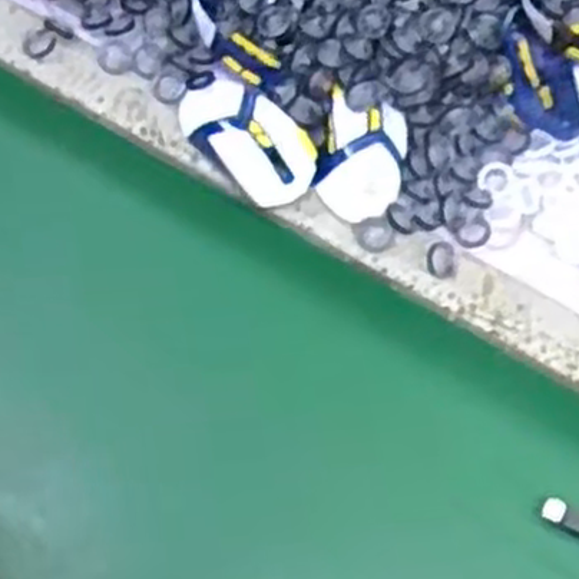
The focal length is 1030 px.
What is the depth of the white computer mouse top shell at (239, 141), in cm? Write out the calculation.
Opposite edges: (188, 88), (303, 195)
Real span ≈ 12.0 cm
Span in the image = √((303 - 188)² + (195 - 88)²) = 157 px
Depth = focal length · real span / span in the image = 1030 · 12.0 / 157 = 78.7 cm
